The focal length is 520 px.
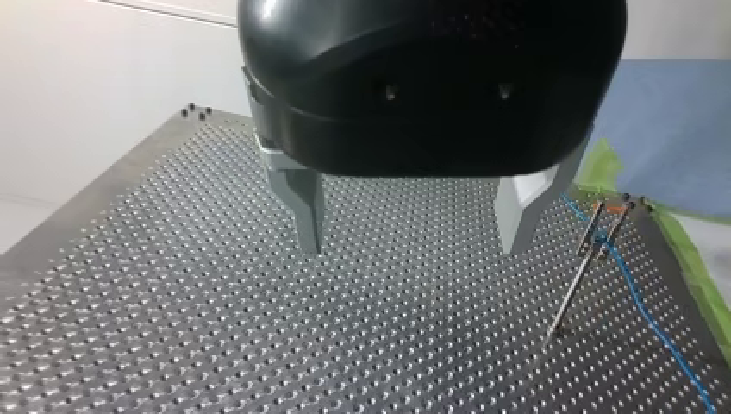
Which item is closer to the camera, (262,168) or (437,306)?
(437,306)

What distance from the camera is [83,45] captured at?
1.353m

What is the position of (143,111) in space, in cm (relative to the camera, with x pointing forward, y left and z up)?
(143.3, 62.0, 30.5)

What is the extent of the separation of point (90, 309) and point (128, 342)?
2.36 inches

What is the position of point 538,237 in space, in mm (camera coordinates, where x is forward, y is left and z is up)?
(750, -239, -20)

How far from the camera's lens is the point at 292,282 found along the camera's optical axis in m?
0.583

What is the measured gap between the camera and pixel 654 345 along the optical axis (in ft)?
1.948

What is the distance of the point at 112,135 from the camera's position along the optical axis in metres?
1.483

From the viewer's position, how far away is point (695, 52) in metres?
1.245

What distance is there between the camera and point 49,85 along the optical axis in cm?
142.8

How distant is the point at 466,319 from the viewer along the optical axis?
579 mm

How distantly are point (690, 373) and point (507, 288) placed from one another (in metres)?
0.205

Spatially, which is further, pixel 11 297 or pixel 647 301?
pixel 647 301

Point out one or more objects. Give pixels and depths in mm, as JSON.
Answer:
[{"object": "thin post", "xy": [573, 288], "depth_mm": 551}]

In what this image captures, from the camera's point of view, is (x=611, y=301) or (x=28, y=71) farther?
(x=28, y=71)

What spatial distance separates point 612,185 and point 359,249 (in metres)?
0.529

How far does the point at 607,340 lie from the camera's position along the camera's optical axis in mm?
589

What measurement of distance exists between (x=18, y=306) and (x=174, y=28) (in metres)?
0.998
